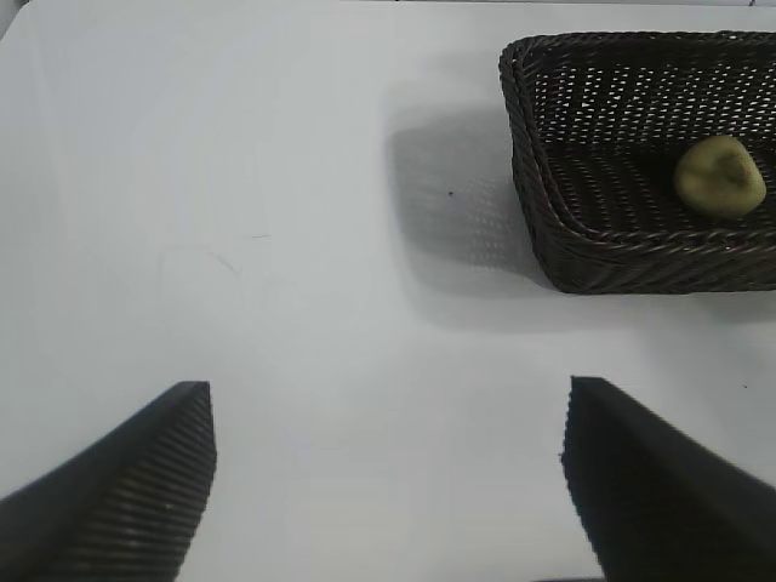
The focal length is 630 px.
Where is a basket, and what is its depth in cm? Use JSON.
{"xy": [534, 146], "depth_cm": 39.4}
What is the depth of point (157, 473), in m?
0.09
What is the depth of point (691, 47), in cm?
45.0
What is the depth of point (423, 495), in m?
0.35
